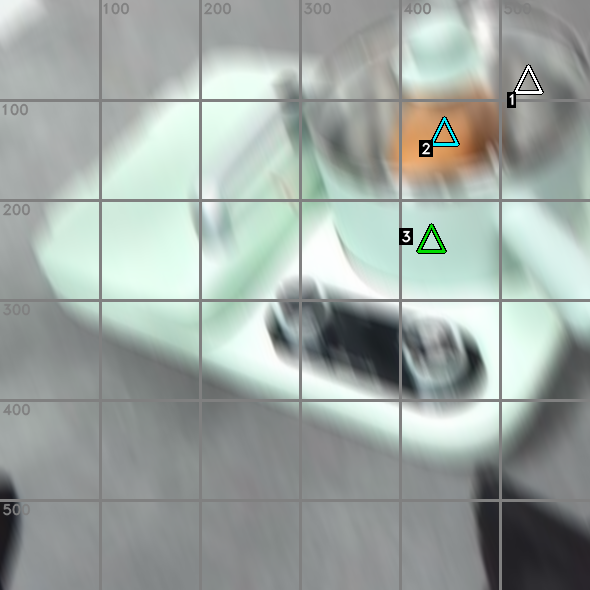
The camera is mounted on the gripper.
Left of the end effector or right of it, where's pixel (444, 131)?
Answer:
Going by the photo, right.
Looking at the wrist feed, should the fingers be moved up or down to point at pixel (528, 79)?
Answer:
Should be up.
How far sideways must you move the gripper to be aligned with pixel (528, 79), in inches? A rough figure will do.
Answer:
Best guess: 7 inches right.
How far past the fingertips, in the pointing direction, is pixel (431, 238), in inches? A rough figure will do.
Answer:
Still 12 inches.
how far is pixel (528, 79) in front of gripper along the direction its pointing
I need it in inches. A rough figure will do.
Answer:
I'd say 14 inches.
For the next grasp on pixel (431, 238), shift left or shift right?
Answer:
Going by the photo, right.
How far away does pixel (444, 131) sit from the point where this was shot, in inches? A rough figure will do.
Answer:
Around 16 inches.
